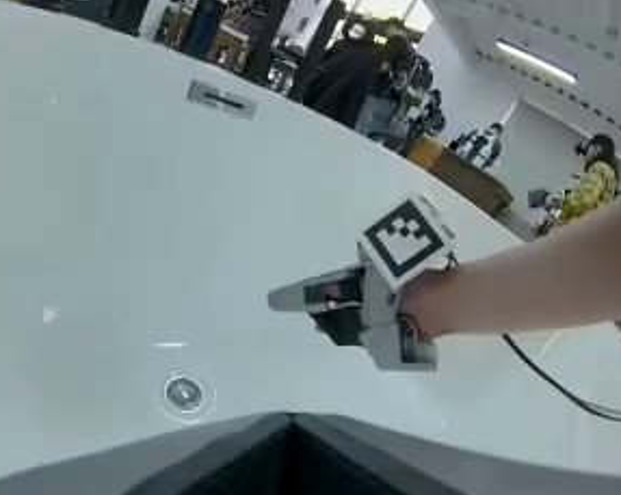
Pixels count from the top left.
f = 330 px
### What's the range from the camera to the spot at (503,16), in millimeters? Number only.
3328

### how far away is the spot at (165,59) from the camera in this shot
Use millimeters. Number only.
341

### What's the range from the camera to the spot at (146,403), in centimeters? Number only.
43.3

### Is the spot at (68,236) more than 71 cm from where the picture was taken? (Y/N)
N

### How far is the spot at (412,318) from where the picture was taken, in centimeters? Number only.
32.3

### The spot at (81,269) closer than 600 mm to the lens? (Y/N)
Y

